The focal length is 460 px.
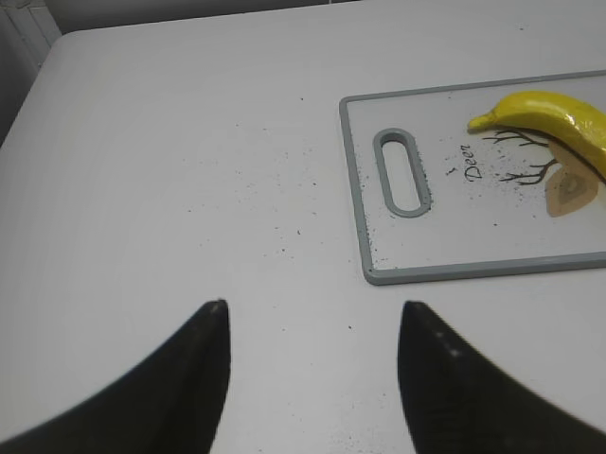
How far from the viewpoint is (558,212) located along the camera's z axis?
388 millimetres

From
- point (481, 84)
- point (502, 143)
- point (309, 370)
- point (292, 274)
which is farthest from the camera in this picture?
point (481, 84)

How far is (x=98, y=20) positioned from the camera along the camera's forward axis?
66.5 centimetres

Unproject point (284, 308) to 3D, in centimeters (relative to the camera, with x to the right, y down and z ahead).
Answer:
(-1.7, 7.5, 36.4)

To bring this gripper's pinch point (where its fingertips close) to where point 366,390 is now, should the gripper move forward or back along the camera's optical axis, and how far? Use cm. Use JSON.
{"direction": "forward", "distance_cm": 20.1}

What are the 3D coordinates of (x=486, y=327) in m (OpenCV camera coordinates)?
(0.131, 0.084, 0.341)

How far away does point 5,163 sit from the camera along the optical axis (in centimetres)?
49.3

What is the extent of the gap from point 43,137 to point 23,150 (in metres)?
0.02

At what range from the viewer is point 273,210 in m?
0.42

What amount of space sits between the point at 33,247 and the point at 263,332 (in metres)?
0.23

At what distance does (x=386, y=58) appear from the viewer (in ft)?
1.79

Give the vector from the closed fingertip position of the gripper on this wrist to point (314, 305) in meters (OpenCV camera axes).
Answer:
(0.005, 0.039, 0.243)

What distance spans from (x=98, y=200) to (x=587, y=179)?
0.45 meters

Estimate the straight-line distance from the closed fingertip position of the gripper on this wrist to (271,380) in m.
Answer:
0.23

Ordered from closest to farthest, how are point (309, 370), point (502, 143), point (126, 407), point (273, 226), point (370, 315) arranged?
1. point (126, 407)
2. point (309, 370)
3. point (370, 315)
4. point (273, 226)
5. point (502, 143)

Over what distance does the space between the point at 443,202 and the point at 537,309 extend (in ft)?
0.37

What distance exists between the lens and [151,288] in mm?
385

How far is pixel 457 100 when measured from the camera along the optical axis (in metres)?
0.48

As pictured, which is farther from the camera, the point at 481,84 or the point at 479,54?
the point at 479,54

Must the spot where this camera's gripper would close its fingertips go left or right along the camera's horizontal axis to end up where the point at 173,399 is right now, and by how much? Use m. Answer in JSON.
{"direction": "left", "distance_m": 0.023}

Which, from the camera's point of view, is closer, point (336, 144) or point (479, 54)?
point (336, 144)

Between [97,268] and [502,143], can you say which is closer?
[97,268]

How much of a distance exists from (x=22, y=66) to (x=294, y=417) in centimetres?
59.7

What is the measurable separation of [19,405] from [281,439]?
0.19 meters

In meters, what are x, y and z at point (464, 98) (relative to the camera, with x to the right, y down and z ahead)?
(0.164, -0.119, 0.484)

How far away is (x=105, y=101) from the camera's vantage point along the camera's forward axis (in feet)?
1.77

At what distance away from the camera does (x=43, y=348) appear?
361 millimetres
